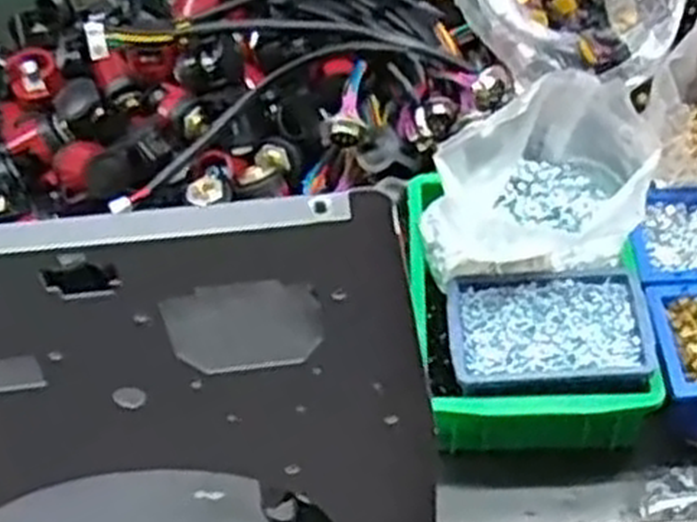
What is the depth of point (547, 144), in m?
0.712
